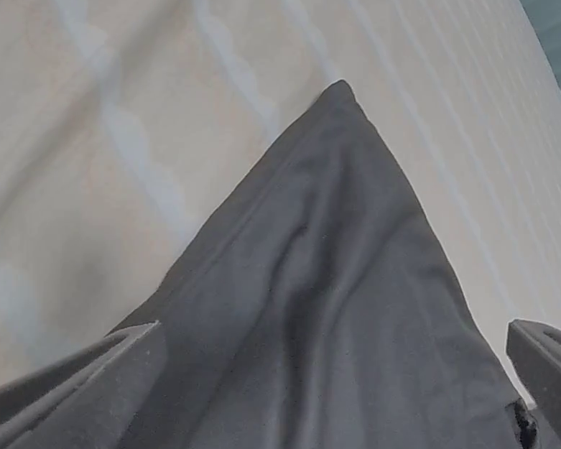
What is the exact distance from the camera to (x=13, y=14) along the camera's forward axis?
0.418ft

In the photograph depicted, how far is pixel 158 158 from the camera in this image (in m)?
0.17

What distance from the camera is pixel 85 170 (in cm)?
14.7

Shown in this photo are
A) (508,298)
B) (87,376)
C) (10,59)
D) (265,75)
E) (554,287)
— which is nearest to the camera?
(87,376)

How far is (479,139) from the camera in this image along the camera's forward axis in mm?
390

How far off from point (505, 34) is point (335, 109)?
0.62 m

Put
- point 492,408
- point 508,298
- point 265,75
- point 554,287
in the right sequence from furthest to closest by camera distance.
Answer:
1. point 554,287
2. point 508,298
3. point 492,408
4. point 265,75

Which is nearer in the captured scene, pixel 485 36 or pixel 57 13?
pixel 57 13

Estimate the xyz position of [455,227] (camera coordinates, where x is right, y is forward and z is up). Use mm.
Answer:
(158, 318, -7)

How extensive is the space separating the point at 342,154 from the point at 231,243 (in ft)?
0.30

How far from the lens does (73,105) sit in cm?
14.4

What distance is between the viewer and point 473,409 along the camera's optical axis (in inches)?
10.86

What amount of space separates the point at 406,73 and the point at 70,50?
0.911ft

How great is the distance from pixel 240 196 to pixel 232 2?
0.12 meters

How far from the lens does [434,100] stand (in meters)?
0.34

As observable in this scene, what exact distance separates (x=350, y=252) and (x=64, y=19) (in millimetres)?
192

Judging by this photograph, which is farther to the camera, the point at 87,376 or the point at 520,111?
the point at 520,111

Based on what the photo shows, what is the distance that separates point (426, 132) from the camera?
1.033ft

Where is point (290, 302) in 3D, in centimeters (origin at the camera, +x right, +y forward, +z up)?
(0.5, 19.2, -4.0)

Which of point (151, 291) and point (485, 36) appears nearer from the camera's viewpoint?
point (151, 291)

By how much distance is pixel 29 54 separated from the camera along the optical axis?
133 millimetres

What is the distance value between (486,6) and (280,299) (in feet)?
2.29

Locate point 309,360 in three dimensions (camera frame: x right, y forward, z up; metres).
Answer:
(0.014, 0.192, -0.071)
